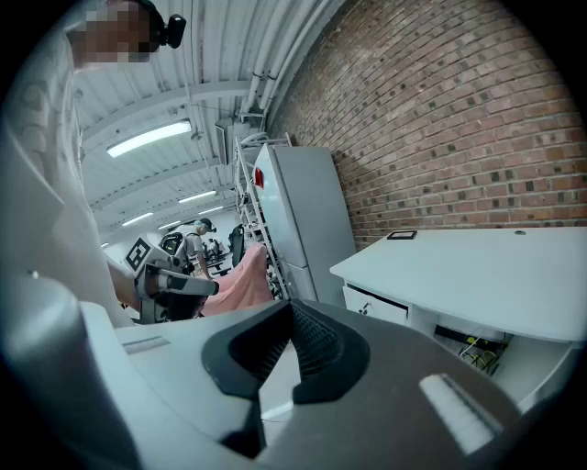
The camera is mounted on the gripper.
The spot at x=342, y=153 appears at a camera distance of 0.980m.
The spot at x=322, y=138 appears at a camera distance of 1.093m.
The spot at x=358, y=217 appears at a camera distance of 1.061m.
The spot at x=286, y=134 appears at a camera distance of 1.540m.
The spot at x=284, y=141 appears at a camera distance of 1.514m.
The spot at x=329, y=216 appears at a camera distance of 0.981m.
